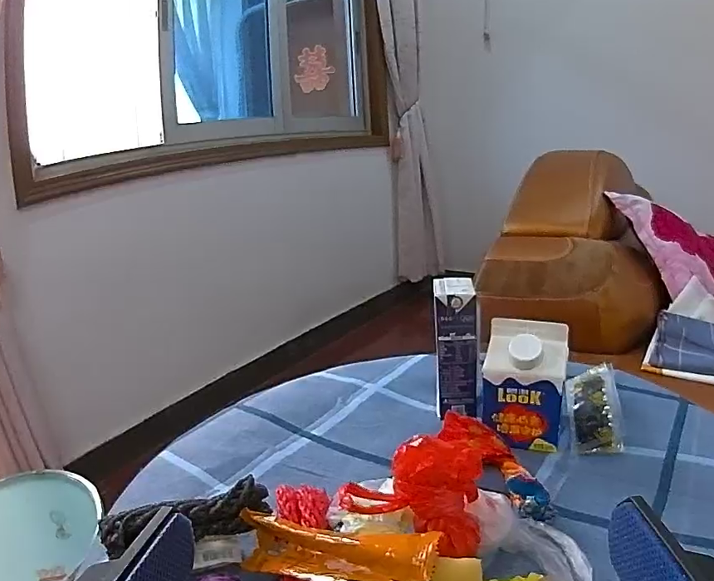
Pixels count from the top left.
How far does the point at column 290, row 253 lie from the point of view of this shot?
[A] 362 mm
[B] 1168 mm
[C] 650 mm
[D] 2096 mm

D

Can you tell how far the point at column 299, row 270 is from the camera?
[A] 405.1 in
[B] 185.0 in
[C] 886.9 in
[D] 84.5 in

D

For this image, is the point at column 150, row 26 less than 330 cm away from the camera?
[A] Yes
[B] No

A

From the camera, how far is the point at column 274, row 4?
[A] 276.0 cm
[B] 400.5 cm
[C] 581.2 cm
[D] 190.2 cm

D

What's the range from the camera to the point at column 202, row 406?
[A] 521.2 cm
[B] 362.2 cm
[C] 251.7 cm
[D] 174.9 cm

D

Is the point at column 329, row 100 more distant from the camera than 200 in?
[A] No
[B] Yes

A

